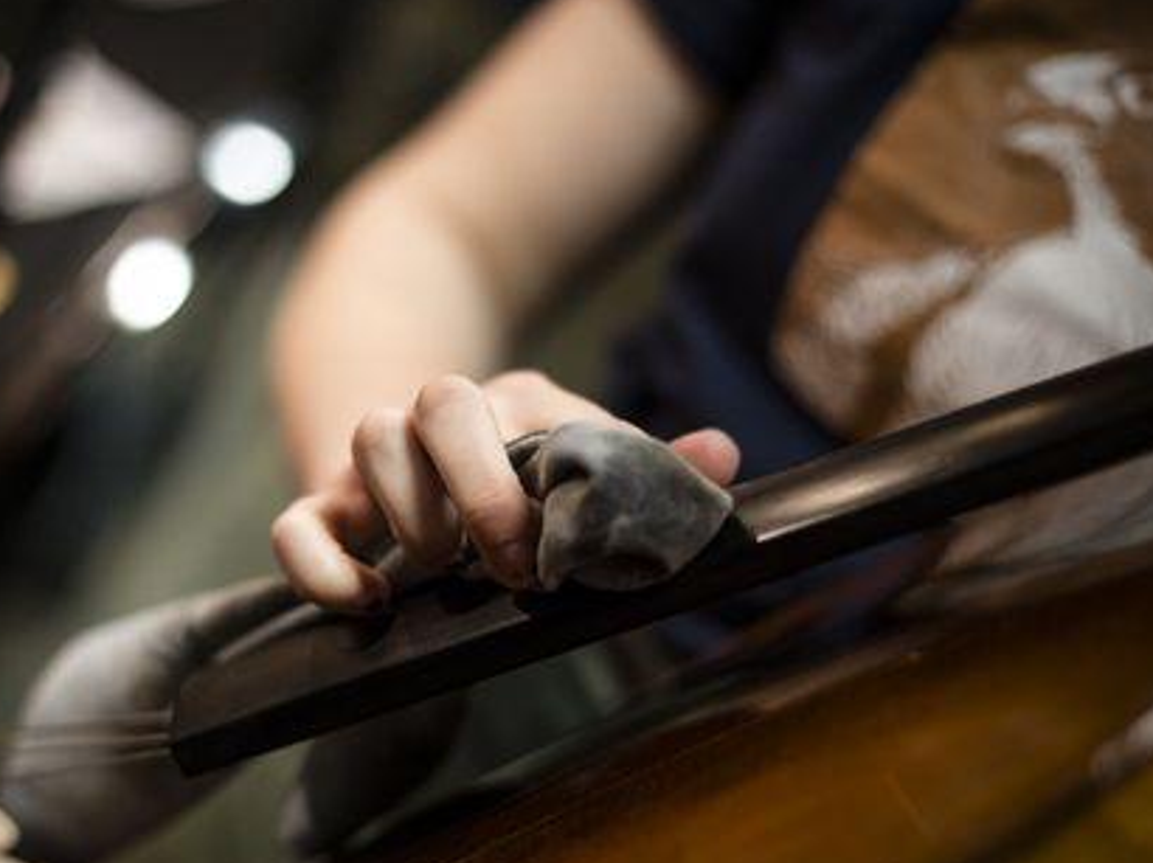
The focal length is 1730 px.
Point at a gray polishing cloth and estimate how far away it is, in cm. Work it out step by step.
Position in the image: (372, 760)
Edge pixels: (12, 810), (710, 484)
Apparent size = sqrt((710 - 12)^2 + (810 - 484)^2) = 770 px
True size: about 19.0 cm
Distance = focal length * true size / apparent size = 1730 * 19.0 / 770 = 42.7 cm
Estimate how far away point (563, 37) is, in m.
0.600
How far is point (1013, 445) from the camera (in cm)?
32.5
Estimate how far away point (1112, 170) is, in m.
0.443
